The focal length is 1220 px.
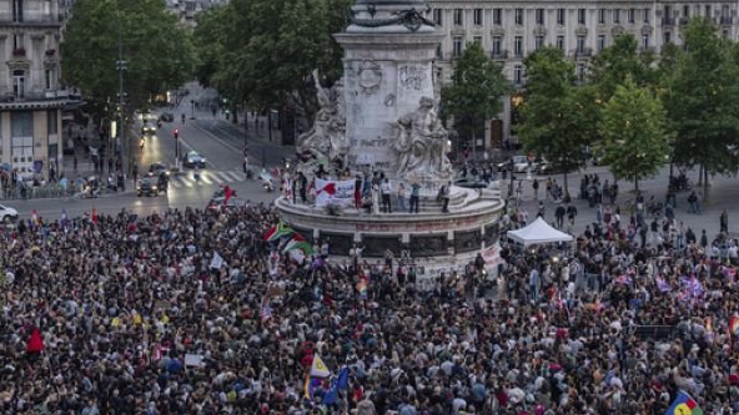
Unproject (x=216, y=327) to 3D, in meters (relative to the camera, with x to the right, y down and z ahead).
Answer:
(-3.99, 3.11, 31.87)

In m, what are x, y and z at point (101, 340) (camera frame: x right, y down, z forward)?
(-6.78, 3.37, 30.92)

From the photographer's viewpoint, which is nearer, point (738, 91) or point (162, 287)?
point (162, 287)

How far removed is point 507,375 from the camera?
27510mm

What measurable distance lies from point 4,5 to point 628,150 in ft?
130

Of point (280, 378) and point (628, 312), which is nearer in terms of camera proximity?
point (280, 378)

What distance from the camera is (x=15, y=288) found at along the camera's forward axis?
38.3 meters

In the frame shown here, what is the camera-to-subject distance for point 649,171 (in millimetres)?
62988

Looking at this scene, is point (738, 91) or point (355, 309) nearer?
point (355, 309)

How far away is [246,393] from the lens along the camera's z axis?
26.4 meters

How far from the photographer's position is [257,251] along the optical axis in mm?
46150

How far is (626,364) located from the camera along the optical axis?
96.9 ft

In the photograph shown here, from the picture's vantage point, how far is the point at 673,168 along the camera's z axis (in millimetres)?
70506

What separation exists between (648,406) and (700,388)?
2.35 m

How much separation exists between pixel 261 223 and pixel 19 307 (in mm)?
16479

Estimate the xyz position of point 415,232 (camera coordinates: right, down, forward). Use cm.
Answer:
(164, 89, 4403)

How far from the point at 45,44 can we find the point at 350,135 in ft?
117

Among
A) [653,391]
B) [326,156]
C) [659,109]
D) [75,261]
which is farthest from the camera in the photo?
[659,109]

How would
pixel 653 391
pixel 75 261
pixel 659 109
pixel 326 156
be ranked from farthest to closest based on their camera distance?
pixel 659 109, pixel 326 156, pixel 75 261, pixel 653 391

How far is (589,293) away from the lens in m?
38.3

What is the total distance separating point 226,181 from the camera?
249ft

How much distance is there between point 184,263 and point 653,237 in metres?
20.5

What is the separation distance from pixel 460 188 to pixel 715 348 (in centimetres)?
1976
